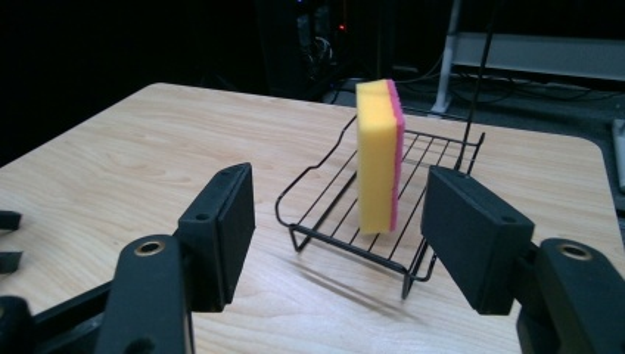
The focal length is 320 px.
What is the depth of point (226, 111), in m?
0.566
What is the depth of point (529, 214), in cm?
31.5
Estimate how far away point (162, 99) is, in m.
0.642
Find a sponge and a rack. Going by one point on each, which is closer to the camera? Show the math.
Sponge: at (381, 121), depth ≈ 21.0 cm
Rack: at (325, 223), depth ≈ 33.9 cm
Depths: 21.0 < 33.9
Closer: sponge
